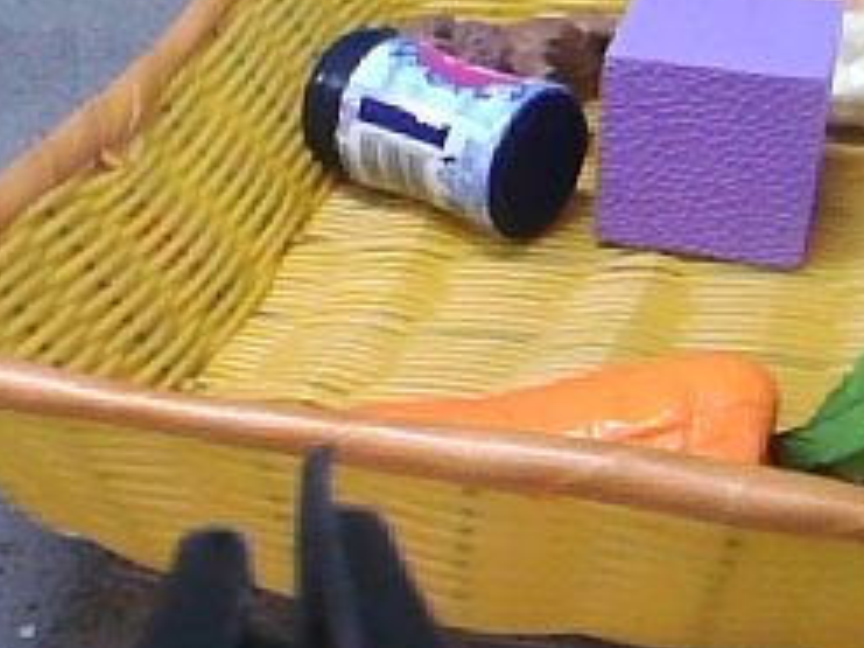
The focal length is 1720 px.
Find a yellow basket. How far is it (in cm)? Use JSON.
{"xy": [152, 313], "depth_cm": 44.9}
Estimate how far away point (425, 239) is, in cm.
51.5
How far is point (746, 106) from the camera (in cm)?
46.8
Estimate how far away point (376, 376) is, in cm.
45.1
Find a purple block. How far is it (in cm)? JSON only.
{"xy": [722, 68], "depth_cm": 46.6}
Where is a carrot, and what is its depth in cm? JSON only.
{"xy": [690, 401], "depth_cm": 35.2}
